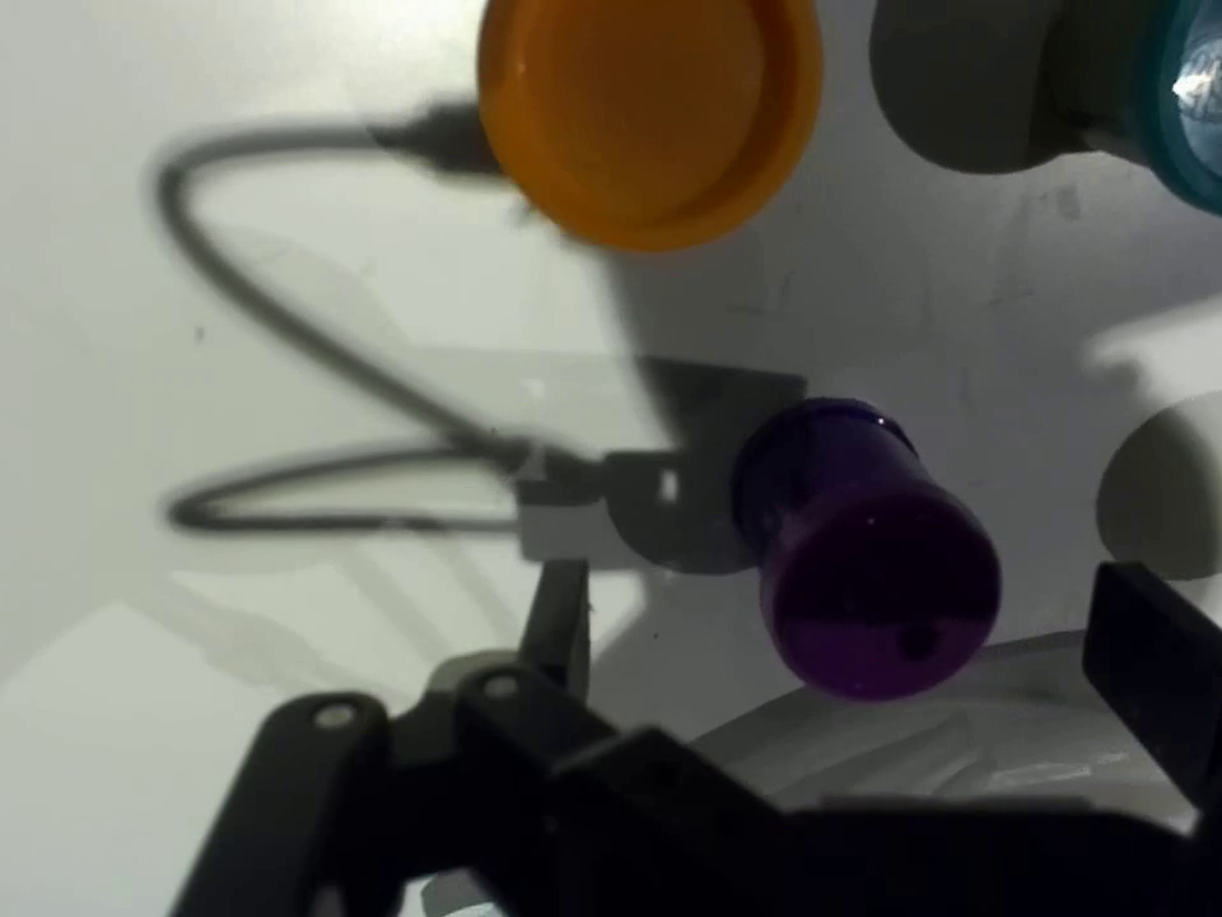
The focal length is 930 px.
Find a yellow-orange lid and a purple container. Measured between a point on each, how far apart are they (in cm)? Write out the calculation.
Yellow-orange lid: pixel (647, 93), depth ~ 14.1 cm
Purple container: pixel (880, 590), depth ~ 17.5 cm
Offset across the image ~ 9.0 cm
Depth offset = 17.5 - 14.1 = 3.4 cm
Total distance = sqrt(offset across the image**2 + depth offset**2) = sqrt(9.0**2 + 3.4**2) = 9.6 cm
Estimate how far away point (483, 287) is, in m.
0.20
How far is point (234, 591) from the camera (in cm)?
22.8
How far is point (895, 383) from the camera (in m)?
0.22
